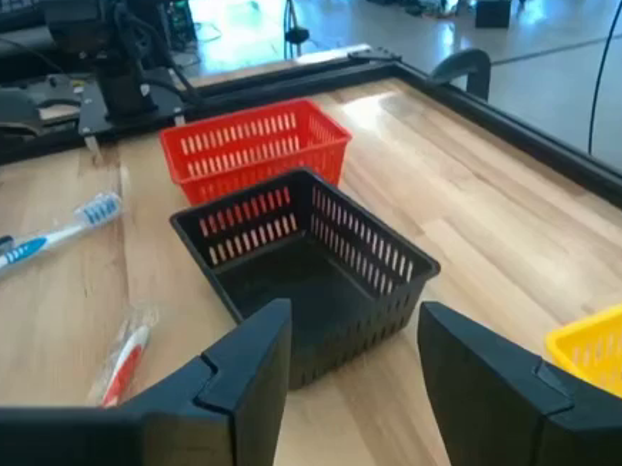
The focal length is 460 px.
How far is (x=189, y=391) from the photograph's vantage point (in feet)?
0.209

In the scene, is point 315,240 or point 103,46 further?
point 103,46

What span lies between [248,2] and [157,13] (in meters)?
4.307

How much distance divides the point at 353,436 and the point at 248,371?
7.54 inches

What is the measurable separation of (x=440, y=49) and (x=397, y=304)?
3.639 m

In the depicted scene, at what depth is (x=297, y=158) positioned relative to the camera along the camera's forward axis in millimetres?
382

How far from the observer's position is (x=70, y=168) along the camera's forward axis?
1.721 feet

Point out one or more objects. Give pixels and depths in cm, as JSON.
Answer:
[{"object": "black bin", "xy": [301, 270], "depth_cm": 34.5}]

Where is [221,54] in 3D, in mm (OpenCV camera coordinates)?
(-667, -1337, 3502)

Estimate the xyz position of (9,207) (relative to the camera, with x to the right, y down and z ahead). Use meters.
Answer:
(-0.301, -0.026, 0.466)

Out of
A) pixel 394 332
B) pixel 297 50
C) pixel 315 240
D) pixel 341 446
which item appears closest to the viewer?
pixel 341 446

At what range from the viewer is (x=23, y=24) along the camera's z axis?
0.830 metres

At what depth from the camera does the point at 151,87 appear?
622mm

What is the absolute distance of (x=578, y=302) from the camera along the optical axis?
11.66 inches

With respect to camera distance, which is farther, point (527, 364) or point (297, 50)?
point (297, 50)

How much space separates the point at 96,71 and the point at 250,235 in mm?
335

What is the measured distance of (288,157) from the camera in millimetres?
379

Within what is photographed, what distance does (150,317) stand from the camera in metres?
0.324
